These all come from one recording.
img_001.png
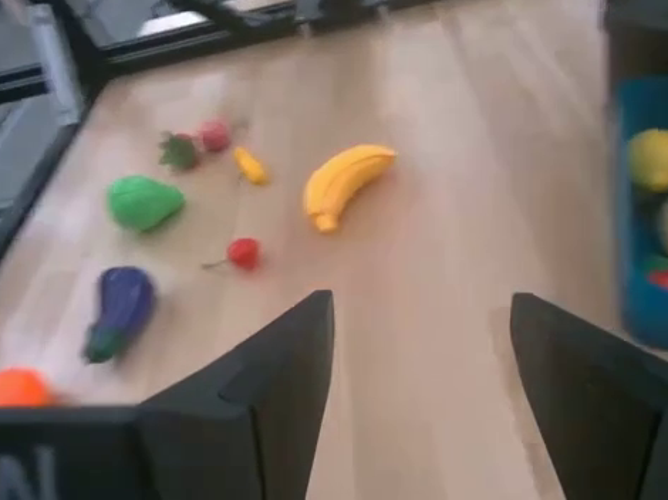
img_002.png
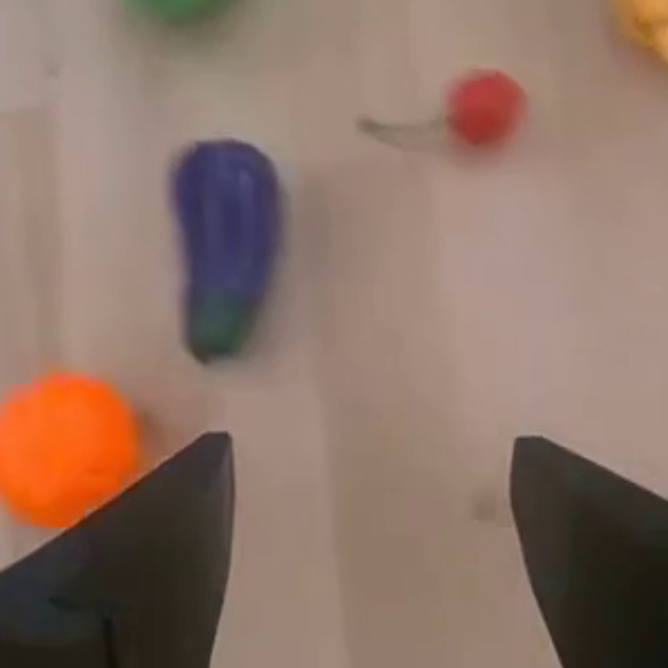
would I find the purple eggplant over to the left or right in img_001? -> left
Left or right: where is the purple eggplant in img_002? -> left
